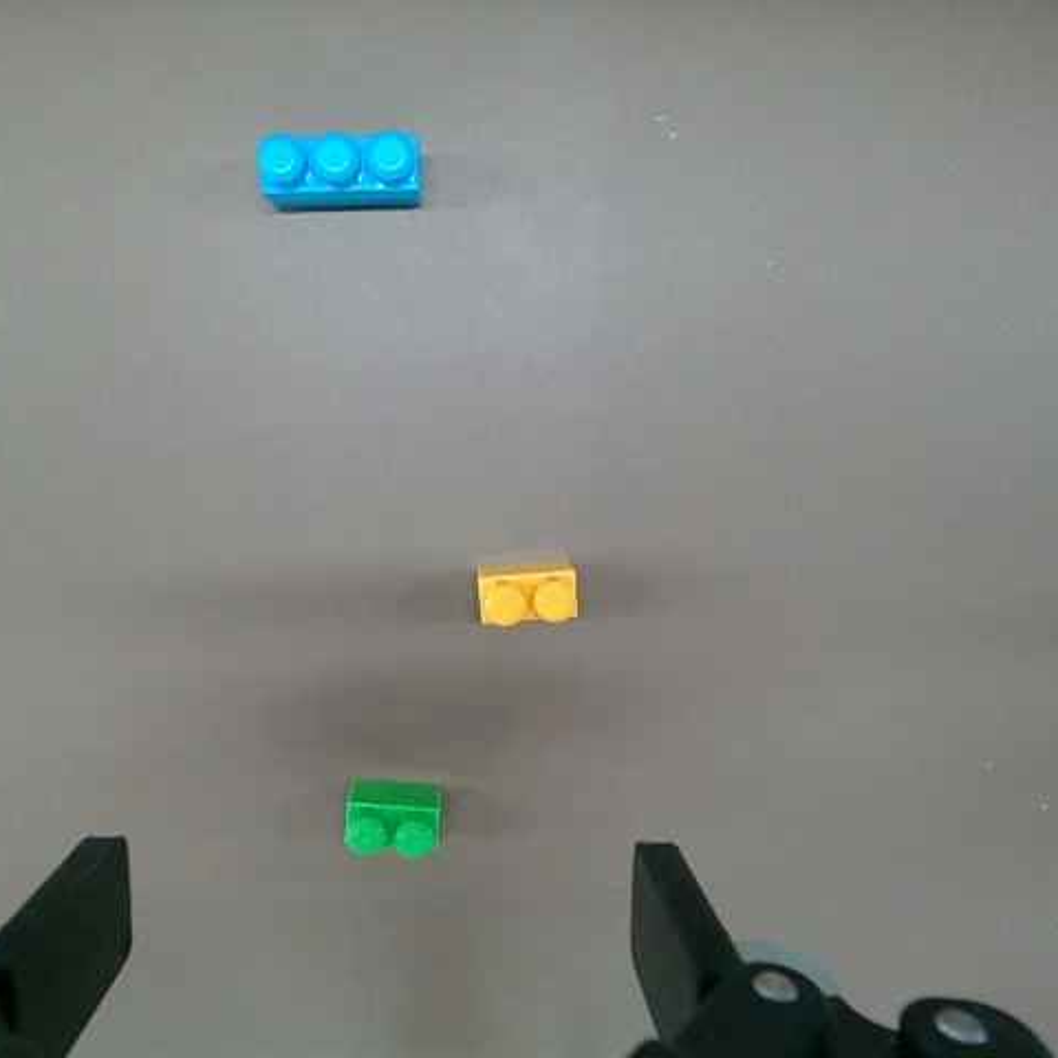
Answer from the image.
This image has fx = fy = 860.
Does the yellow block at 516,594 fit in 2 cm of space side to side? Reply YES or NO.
NO.
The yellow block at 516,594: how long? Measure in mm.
60 mm.
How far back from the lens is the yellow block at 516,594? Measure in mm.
539 mm.
